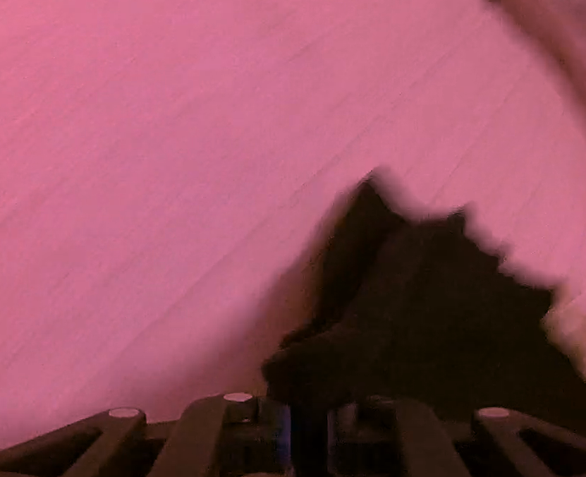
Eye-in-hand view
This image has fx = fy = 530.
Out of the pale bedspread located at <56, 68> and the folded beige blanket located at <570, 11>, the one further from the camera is the folded beige blanket.
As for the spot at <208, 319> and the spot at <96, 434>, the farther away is the spot at <208, 319>.
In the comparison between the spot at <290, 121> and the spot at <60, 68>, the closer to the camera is the spot at <60, 68>.
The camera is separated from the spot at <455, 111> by 0.37 m.
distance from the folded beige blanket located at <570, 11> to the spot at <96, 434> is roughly 0.61 m
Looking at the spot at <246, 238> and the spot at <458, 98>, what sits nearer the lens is the spot at <246, 238>.
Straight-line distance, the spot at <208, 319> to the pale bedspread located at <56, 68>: 0.13 m.
